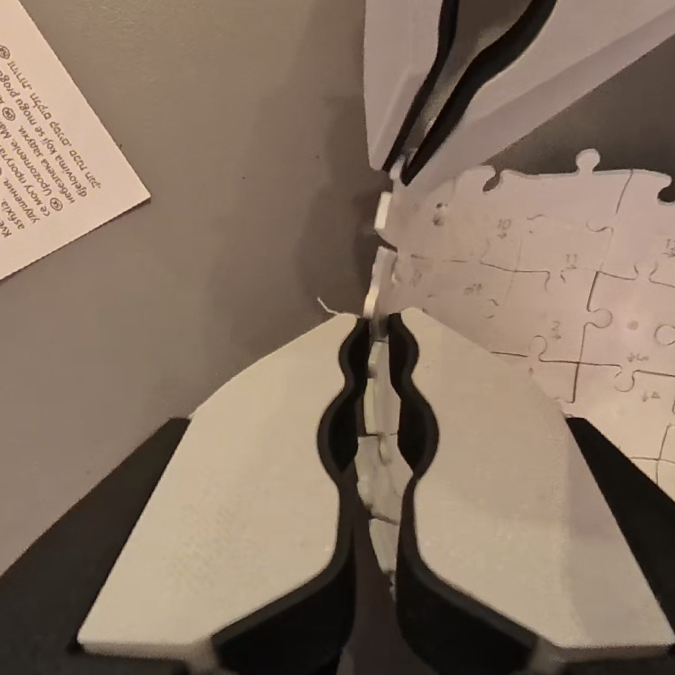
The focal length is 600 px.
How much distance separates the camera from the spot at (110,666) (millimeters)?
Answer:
62 millimeters, roughly.
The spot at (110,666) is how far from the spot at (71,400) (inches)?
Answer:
Approximately 3.7 inches.
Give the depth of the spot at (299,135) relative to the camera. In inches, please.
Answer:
6.3 inches, roughly.
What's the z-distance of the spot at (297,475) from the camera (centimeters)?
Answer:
Estimated at 8.4 centimeters.
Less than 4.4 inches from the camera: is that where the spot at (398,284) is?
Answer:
No.
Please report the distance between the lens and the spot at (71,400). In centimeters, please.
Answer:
The camera is 14.6 centimeters from the spot at (71,400).
